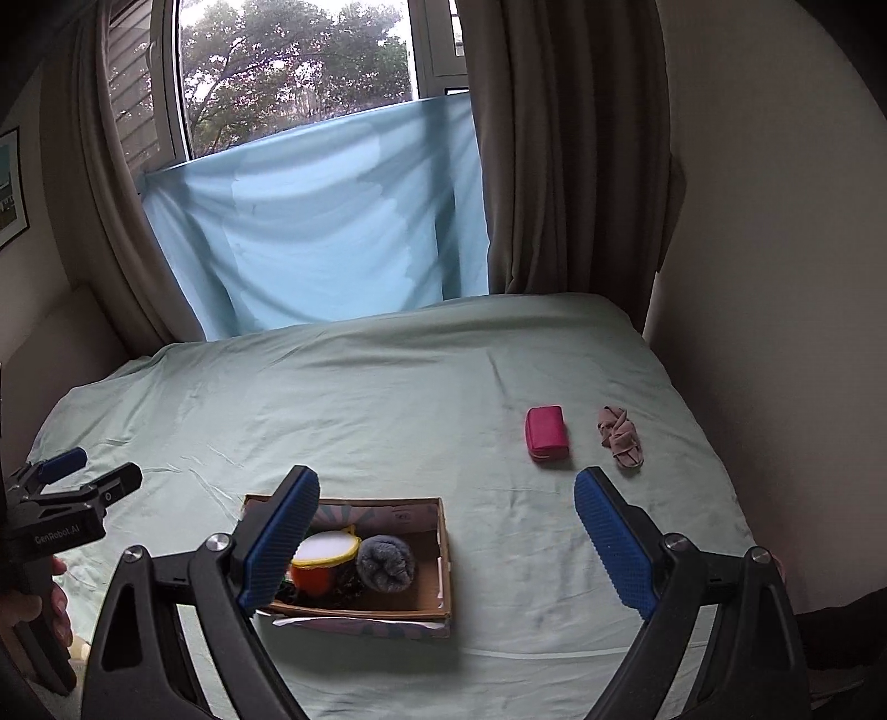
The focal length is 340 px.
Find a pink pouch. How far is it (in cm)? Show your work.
Pixel: (546, 431)
Opposite edges: (525, 435), (566, 431)
Apparent span = √((566 - 525)² + (435 - 431)²) = 41 px
Real span ≈ 6.9 cm
Depth = focal length · real span / apparent span = 340 · 6.9 / 41 = 57.2 cm
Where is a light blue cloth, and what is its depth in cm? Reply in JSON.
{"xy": [352, 216], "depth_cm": 93.2}
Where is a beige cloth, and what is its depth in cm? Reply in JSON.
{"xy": [555, 108], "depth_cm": 59.0}
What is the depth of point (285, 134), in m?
0.747
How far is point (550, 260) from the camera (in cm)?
85.5
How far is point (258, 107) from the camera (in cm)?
71.7
